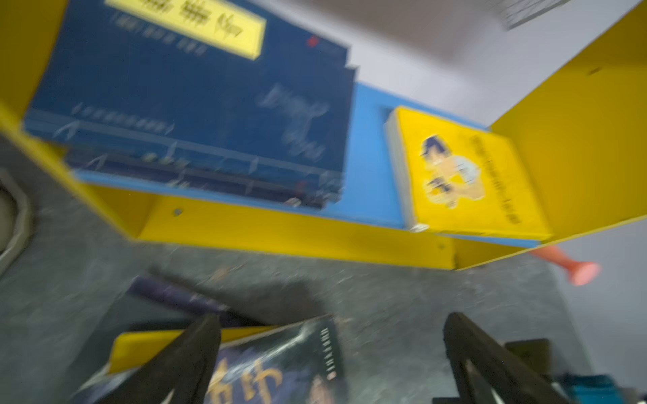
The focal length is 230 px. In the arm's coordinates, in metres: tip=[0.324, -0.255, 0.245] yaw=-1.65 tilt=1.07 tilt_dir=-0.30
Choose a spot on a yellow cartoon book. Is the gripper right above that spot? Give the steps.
Yellow cartoon book: pixel (469, 175)
Where the gripper would land: (264, 342)
Error right in the picture ≈ 0.211 m
Error up in the picture ≈ 0.163 m
Picture right, in the arm's axes = (cos(yaw), sin(yaw)) = (cos(-1.65), sin(-1.65)) = (-0.079, -0.997)
Picture up, in the arm's axes = (-sin(yaw), cos(yaw)) = (0.997, -0.079)
Move = error right × picture right + error up × picture up = 0.211 × (-0.079, -0.997) + 0.163 × (0.997, -0.079) = (0.146, -0.223) m
Goal = tip + move = (0.324, -0.255) + (0.146, -0.223) = (0.470, -0.478) m
Length of the move = √(0.146² + (-0.223)²) = 0.267 m
Lined up (within 0.02 m)? 0.267 ≥ 0.02, so no
